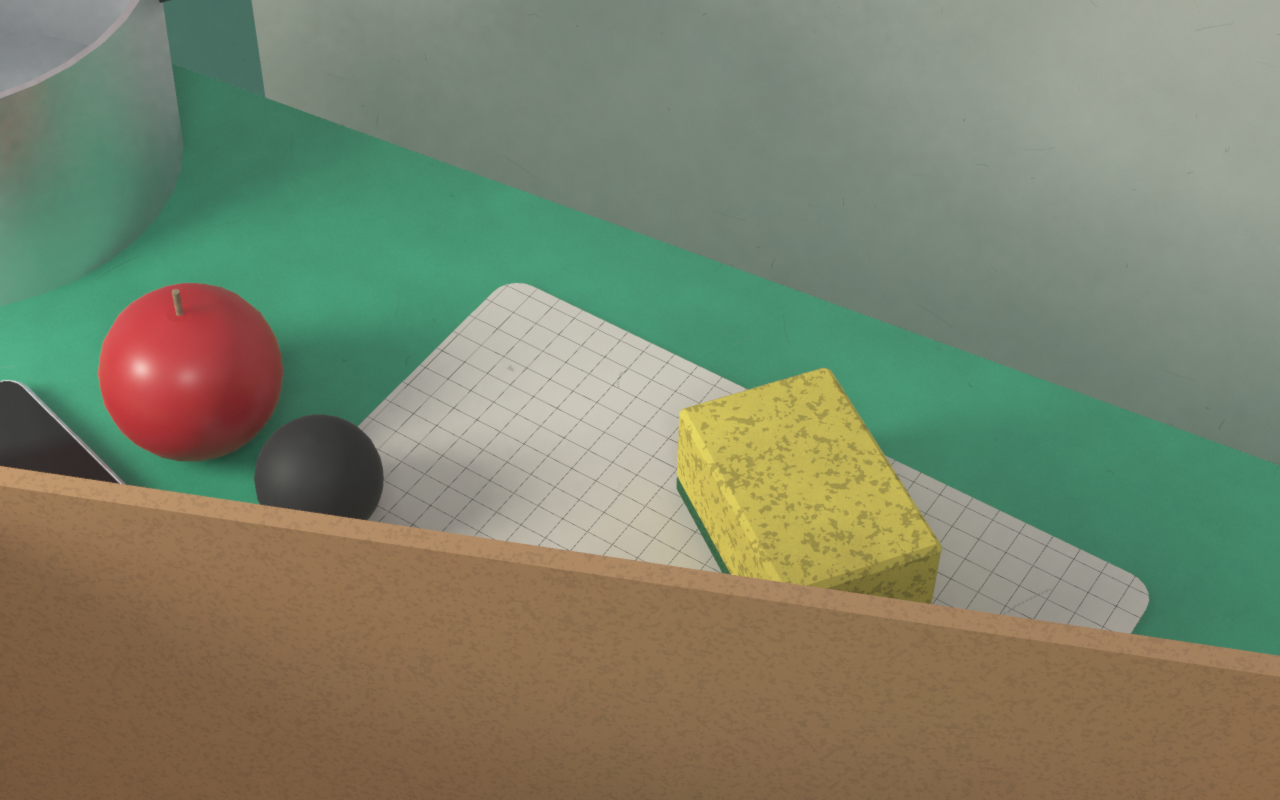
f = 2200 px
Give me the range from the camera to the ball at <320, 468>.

Around 71.5 centimeters

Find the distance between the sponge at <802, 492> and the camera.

Around 70.9 centimeters

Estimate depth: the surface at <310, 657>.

Around 57.0 centimeters

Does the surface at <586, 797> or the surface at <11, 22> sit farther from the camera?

The surface at <11, 22>

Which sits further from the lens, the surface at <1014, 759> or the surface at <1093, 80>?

The surface at <1093, 80>

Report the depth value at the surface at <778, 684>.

Around 54.3 centimeters

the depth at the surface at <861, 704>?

Around 54.3 centimeters

